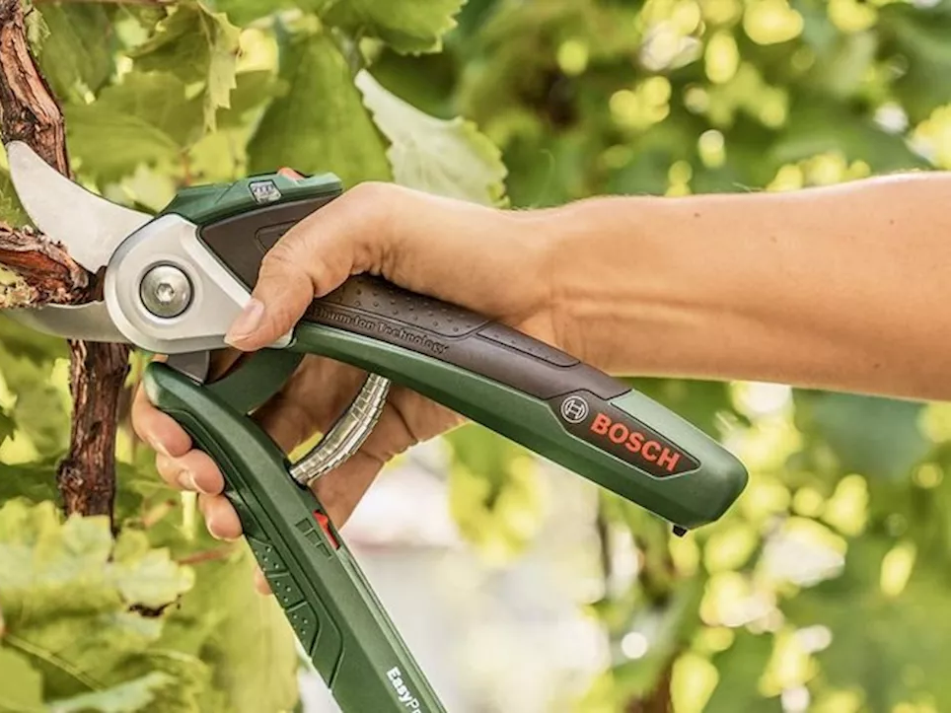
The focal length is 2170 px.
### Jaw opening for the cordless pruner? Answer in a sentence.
A gripper closing on the cordless pruner needs an opening of about 96 millimeters.

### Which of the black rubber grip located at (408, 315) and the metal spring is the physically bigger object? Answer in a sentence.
Looking at the black rubber grip located at (408, 315) and the metal spring, the one that is larger in reality is the black rubber grip.

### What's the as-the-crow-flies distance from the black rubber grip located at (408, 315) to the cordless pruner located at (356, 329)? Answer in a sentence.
distance from the black rubber grip located at (408, 315) to the cordless pruner located at (356, 329) is roughly 17 millimeters

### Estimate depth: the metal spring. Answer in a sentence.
From where the picture was taken, the metal spring is about 698 millimeters away.

